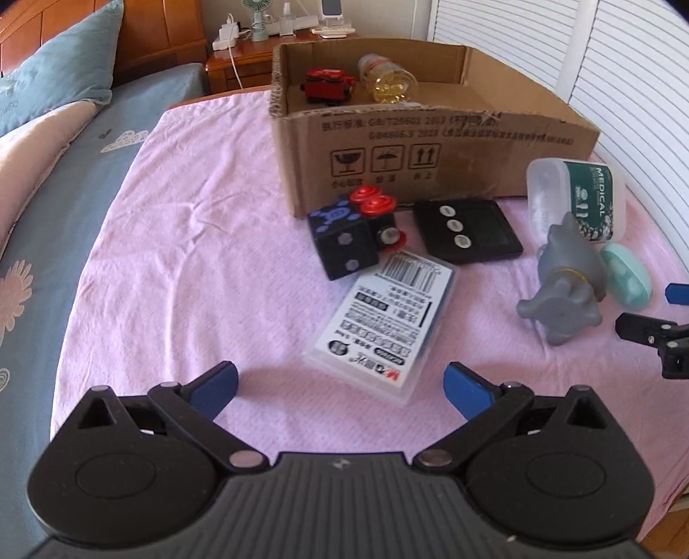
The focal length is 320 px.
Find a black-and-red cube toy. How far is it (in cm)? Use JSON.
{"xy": [352, 229], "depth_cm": 15.7}
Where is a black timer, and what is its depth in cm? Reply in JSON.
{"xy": [460, 231], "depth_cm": 19.8}
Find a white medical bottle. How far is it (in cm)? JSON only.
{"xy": [587, 189], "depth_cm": 16.7}
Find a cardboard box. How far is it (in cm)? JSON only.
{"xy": [482, 121], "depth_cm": 16.5}
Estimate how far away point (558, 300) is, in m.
0.136
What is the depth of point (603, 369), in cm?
14.8
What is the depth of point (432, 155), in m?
0.183
